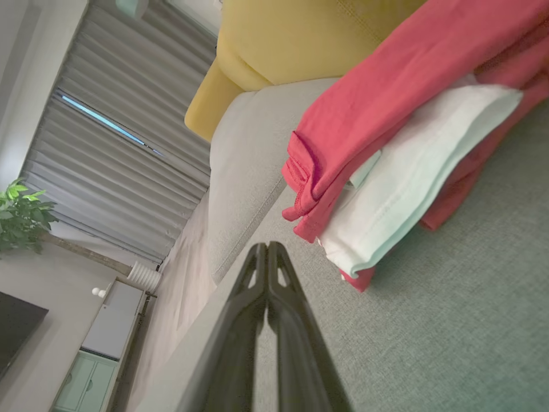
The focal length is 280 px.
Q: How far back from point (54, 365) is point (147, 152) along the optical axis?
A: 1.48 meters.
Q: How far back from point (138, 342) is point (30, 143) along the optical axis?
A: 0.54 meters.
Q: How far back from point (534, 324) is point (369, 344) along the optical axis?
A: 0.05 meters.
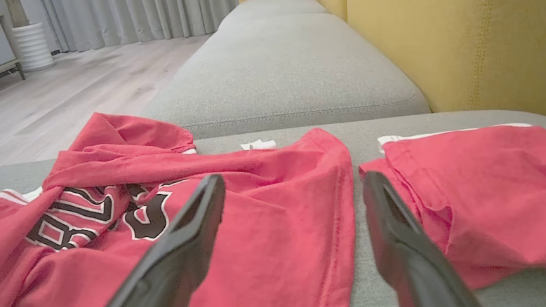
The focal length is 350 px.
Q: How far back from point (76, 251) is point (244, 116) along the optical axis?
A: 0.38 meters.
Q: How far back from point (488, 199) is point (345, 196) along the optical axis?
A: 0.05 meters.
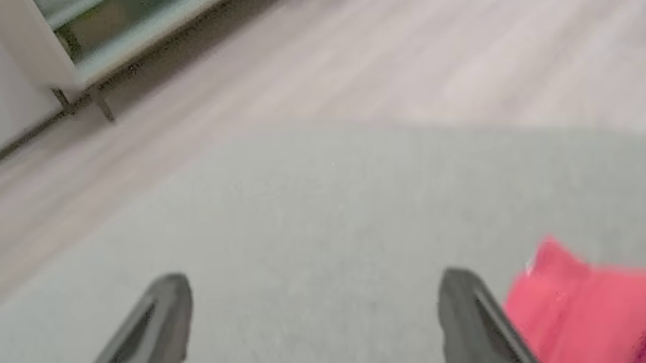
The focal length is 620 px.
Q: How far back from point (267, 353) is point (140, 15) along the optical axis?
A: 1.83 meters.
